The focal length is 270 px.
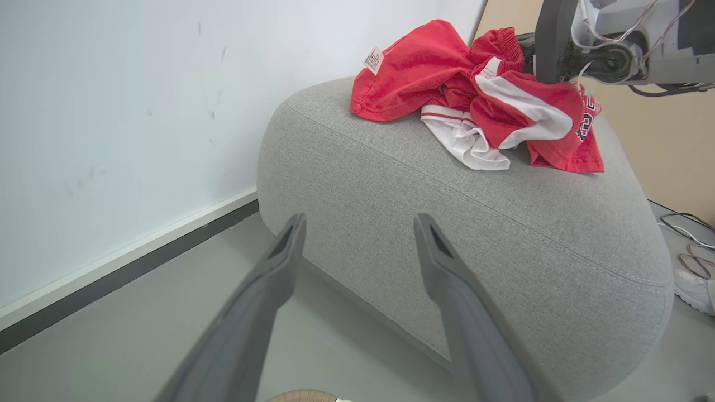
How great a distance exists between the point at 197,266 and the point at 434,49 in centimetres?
53.0

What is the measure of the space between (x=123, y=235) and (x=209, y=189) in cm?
15.3

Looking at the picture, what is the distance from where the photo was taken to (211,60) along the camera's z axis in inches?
15.61

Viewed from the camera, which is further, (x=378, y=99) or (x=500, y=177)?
(x=378, y=99)

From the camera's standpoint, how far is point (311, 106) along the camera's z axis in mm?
366

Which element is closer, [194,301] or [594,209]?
[594,209]

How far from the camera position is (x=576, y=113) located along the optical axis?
26.0cm

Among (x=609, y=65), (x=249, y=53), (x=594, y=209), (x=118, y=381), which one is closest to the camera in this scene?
(x=609, y=65)

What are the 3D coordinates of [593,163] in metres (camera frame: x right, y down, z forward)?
(0.280, -0.060, 0.316)

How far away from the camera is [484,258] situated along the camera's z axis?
28.2 cm

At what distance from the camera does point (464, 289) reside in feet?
0.28

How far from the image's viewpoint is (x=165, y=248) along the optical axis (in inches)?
18.79

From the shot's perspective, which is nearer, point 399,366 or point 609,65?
point 609,65

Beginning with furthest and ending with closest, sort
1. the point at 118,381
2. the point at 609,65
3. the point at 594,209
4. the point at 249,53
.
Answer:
1. the point at 249,53
2. the point at 118,381
3. the point at 594,209
4. the point at 609,65

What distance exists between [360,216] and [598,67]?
28.2 centimetres

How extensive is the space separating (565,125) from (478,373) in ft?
0.92

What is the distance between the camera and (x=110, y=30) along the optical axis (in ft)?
0.94

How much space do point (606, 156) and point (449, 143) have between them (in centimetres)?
26.6

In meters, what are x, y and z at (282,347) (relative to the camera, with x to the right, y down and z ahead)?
(-0.124, 0.215, 0.432)

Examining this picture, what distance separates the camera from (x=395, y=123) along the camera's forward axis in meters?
0.34

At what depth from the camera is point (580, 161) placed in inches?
12.40

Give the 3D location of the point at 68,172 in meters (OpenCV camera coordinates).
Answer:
(-0.364, -0.052, 0.317)

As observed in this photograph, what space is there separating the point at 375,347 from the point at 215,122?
47.1cm
